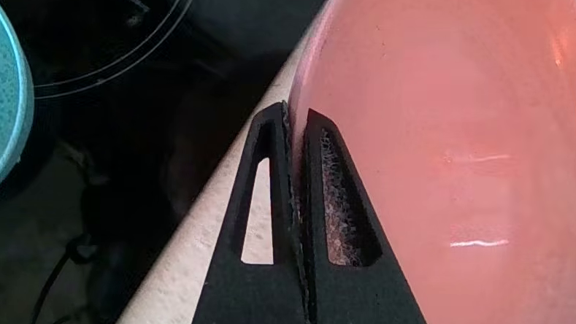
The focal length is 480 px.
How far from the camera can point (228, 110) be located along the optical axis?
26.5 centimetres

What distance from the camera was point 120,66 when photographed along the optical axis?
0.244 meters

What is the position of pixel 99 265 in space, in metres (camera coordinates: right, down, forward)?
(-0.097, 0.053, 0.237)

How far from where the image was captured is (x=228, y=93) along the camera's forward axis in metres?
0.265

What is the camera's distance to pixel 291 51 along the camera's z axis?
28.0 cm

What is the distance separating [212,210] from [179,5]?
0.116m

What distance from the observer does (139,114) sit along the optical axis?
0.809 feet

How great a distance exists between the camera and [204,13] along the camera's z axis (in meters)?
0.261

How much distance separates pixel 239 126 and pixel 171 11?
0.244ft

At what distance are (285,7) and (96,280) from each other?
0.186m

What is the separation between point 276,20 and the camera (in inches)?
10.89

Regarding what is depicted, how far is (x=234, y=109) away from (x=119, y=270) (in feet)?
0.349

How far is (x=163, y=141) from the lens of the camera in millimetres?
251

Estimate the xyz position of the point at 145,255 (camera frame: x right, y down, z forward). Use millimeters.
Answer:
(-76, 49, 246)

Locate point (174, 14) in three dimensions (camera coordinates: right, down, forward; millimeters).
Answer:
(-64, -82, 255)

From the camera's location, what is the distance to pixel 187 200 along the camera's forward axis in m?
0.255

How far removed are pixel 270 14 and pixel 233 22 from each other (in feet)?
0.077

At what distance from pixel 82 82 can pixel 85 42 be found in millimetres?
21
